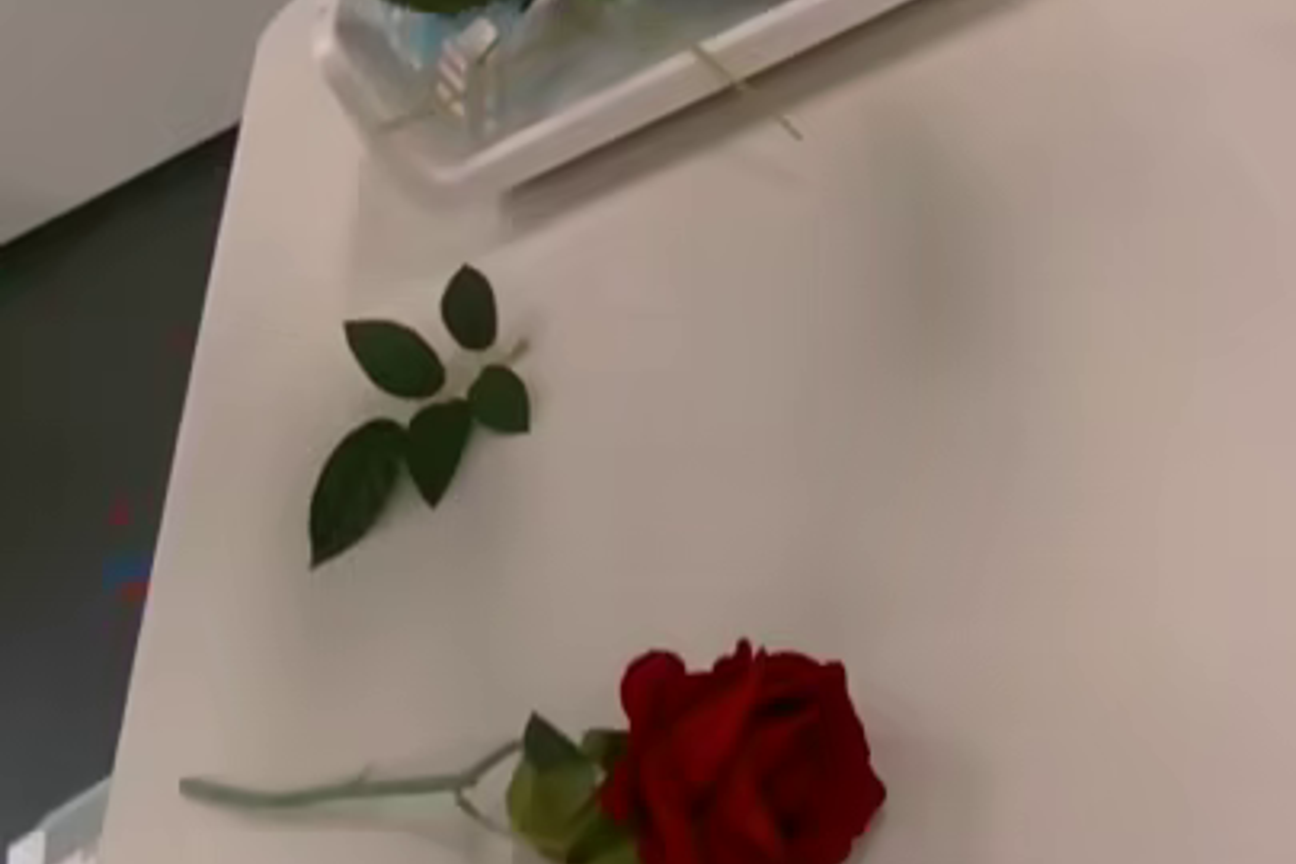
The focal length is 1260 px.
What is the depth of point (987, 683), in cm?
39.8
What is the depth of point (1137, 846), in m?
0.350
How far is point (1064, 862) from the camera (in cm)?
35.6
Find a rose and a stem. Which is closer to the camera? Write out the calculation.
Rose: at (728, 788), depth ~ 34.8 cm
Stem: at (360, 782), depth ~ 48.3 cm
Compare the depths: 34.8 < 48.3
Closer to the camera: rose
